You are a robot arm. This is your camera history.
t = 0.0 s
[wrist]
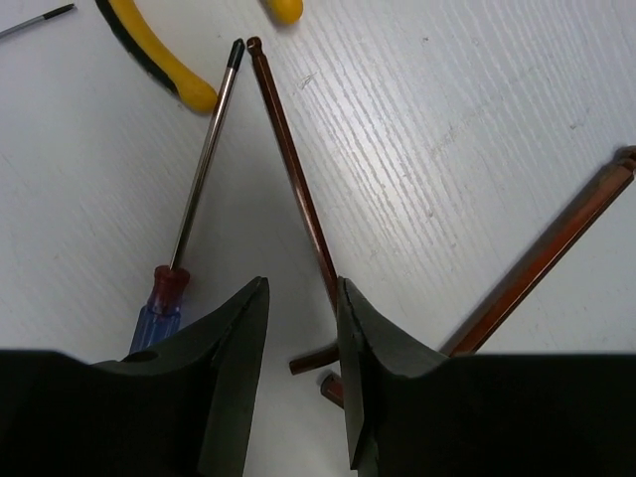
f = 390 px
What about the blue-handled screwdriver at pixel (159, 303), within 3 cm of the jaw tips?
no

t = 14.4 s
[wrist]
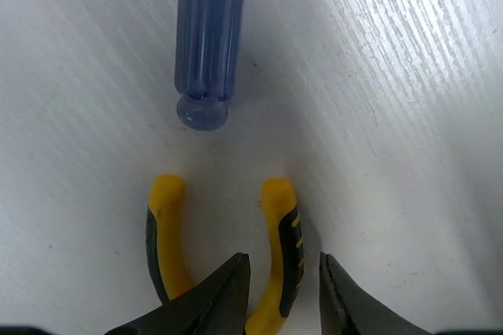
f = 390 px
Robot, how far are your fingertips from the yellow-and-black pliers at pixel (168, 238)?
4.3 cm

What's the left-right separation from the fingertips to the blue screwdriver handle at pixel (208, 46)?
left 2.0 cm

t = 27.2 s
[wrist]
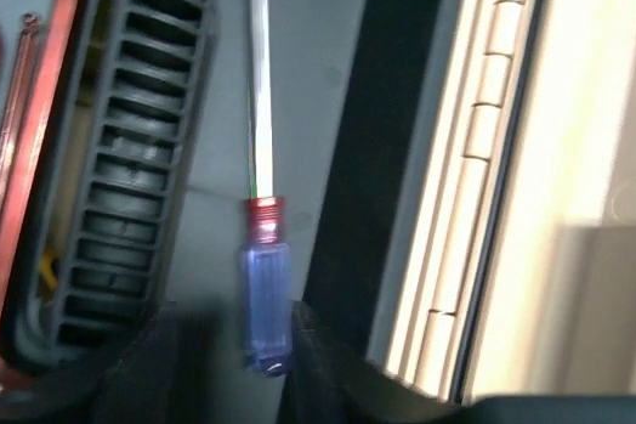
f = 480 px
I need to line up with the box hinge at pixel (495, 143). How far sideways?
right 9.4 cm

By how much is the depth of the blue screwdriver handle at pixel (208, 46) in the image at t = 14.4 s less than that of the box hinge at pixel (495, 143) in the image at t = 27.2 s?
6.0 cm

